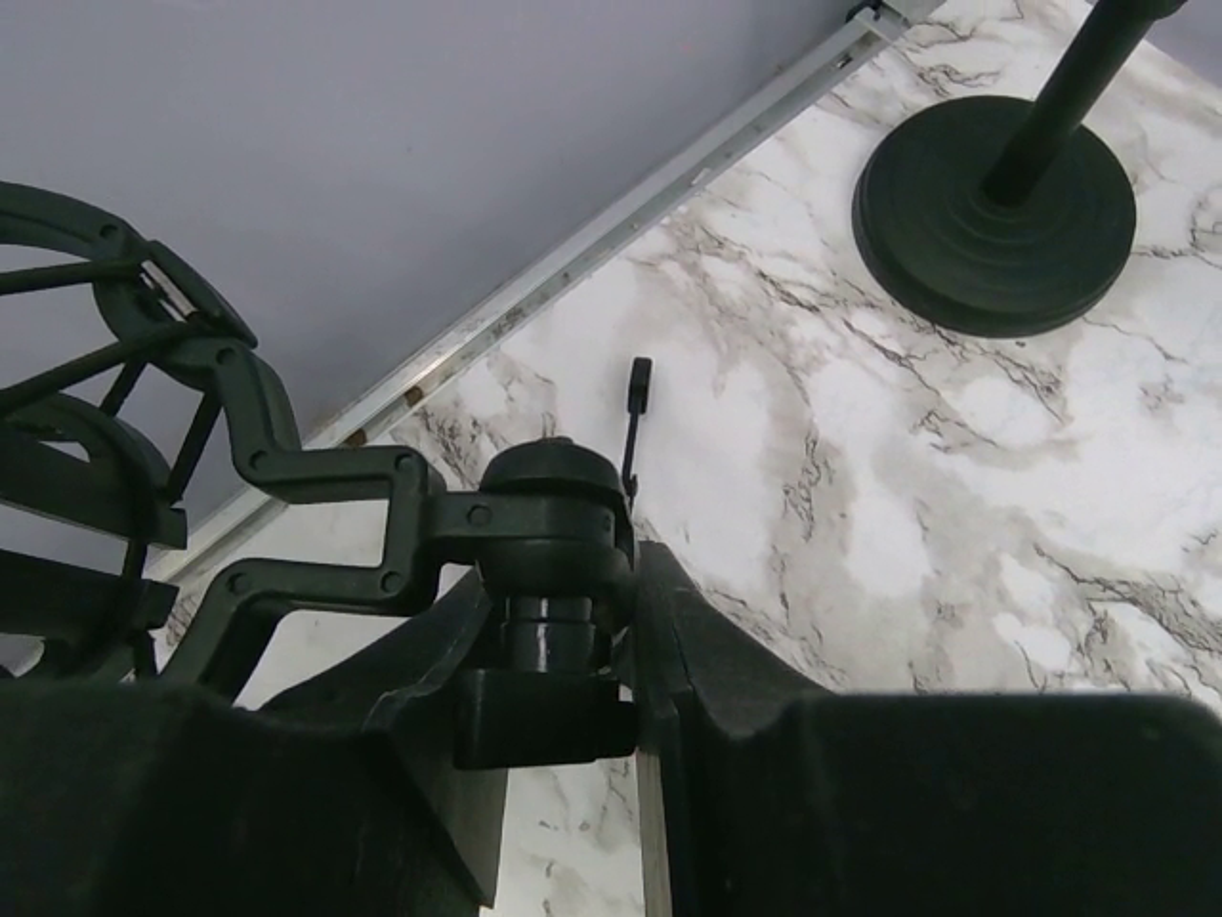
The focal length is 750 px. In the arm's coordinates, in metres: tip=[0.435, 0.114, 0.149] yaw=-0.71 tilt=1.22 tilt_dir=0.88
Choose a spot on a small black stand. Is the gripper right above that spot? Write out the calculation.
Small black stand: at (995, 211)
Spot straight below the gripper: (584, 561)
Error right in the image ≈ 0.153 m
Error up in the image ≈ 0.164 m
Image right, in the arm's axes = (cos(yaw), sin(yaw)) = (cos(-0.71), sin(-0.71)) = (0.758, -0.652)
Image up, in the arm's axes = (-sin(yaw), cos(yaw)) = (0.652, 0.758)
Move = error right × image right + error up × image up = 0.153 × (0.758, -0.652) + 0.164 × (0.652, 0.758) = (0.223, 0.025) m
Target = tip + move = (0.435, 0.114) + (0.223, 0.025) = (0.658, 0.139) m
Distance to move = √(0.223² + 0.025²) = 0.224 m
Lined up (within 0.02 m)? 0.224 ≥ 0.02, so no
